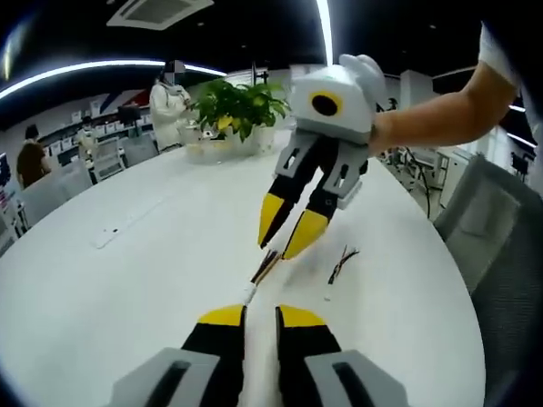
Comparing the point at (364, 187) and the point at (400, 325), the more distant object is the point at (364, 187).
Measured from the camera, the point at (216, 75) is 466.0 cm away.
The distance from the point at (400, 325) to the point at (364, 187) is 36.0 cm.
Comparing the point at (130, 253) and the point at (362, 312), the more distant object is the point at (130, 253).
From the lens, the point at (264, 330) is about 14.0 cm away.
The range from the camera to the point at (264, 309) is 16.1 cm.
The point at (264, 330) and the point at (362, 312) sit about 9.5 cm from each other.
